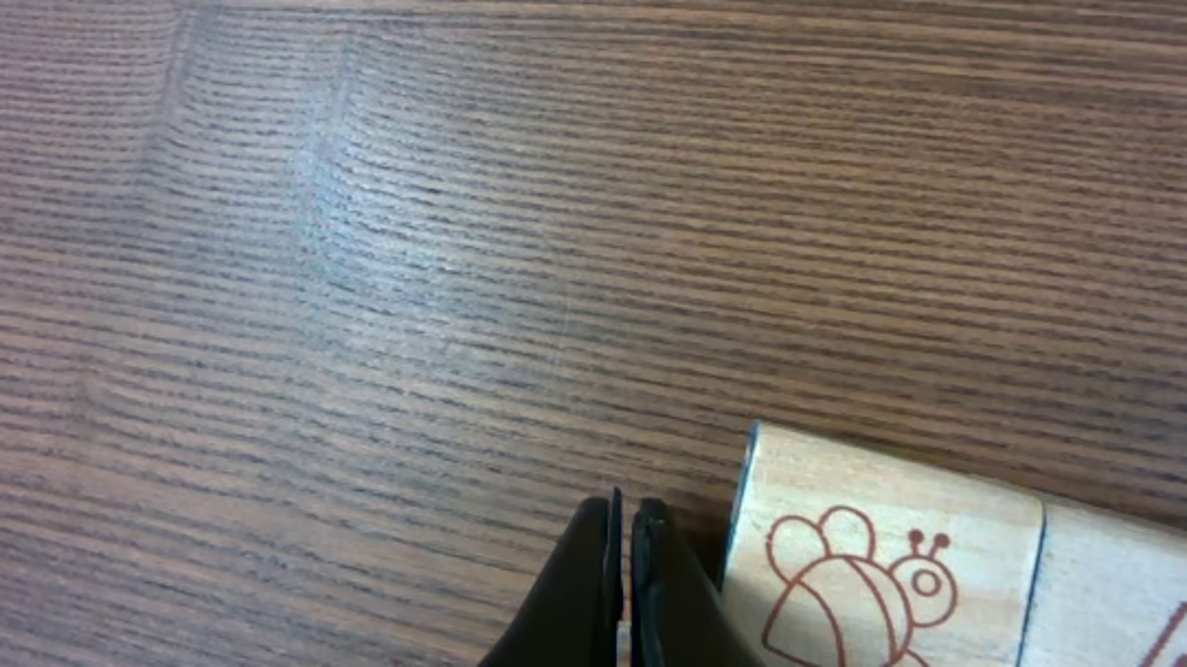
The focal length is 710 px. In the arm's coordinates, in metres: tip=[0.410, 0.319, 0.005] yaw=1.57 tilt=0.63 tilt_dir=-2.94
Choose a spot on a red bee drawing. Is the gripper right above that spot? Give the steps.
Red bee drawing: pixel (874, 571)
Spot straight below the gripper: (636, 516)
Gap right in the picture ≈ 0.030 m
Gap up in the picture ≈ -0.001 m
Picture right, in the arm's axes = (cos(yaw), sin(yaw)) = (cos(1.57), sin(1.57)) = (0.001, 1.000)
Picture up, in the arm's axes = (-sin(yaw), cos(yaw)) = (-1.000, 0.001)
Move = gap right * picture right + gap up * picture up = 0.030 * (0.001, 1.000) + (-0.001) * (-1.000, 0.001) = (0.001, 0.030) m
Goal = tip + move = (0.410, 0.319) + (0.001, 0.030) = (0.411, 0.349) m
Distance to move = sqrt(0.001^2 + 0.030^2) = 0.030 m
Lined up (within 0.02 m)? 0.030 >= 0.02, so no
